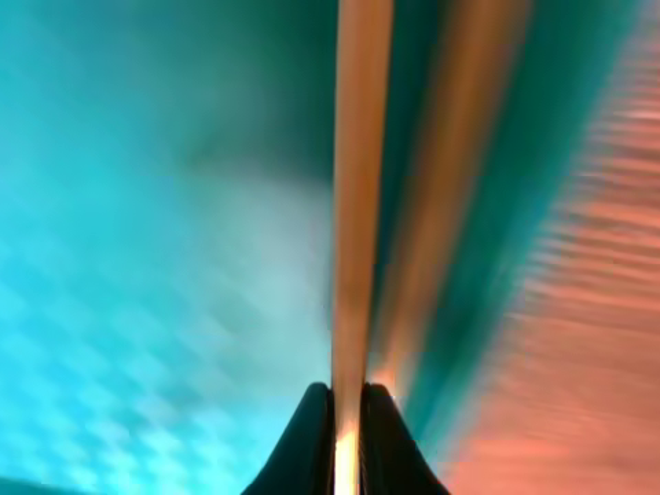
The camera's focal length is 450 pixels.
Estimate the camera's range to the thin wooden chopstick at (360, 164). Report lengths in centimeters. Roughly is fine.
8
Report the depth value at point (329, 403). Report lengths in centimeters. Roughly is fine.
9
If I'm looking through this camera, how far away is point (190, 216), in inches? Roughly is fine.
4
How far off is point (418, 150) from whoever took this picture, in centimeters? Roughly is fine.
8
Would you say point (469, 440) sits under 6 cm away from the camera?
no
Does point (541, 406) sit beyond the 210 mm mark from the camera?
no
